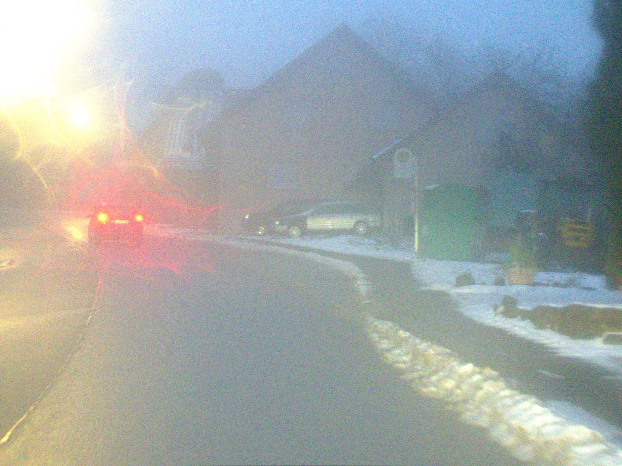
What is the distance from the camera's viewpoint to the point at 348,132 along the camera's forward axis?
59.5 m

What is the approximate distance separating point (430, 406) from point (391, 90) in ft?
162

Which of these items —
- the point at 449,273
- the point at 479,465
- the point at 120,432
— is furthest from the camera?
the point at 449,273

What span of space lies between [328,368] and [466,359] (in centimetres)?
144

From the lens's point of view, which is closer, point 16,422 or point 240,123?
point 16,422

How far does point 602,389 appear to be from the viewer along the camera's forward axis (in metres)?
11.5

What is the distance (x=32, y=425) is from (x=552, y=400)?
3.74 m

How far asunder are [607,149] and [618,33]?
78.6 inches

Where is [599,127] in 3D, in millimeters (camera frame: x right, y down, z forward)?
(4963, -1807, 22993)

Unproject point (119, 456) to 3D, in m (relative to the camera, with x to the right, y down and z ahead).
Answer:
(-1.19, 1.38, 8.26)

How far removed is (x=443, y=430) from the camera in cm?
940

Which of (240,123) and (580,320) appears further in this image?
(240,123)

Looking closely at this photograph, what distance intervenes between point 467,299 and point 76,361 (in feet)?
30.4

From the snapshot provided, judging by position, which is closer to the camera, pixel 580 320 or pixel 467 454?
pixel 467 454

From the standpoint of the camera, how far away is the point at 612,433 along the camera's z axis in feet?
28.5

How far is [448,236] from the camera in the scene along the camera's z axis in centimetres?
3471

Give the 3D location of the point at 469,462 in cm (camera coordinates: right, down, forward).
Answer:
(97, 141, 825)

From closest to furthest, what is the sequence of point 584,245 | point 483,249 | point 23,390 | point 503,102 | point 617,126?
point 23,390
point 617,126
point 584,245
point 483,249
point 503,102

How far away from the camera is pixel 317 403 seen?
35.0ft

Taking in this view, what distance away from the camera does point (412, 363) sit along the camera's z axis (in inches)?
519

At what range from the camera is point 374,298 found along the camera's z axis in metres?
22.7

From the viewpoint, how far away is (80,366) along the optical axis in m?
13.1

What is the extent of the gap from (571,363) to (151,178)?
5882 centimetres
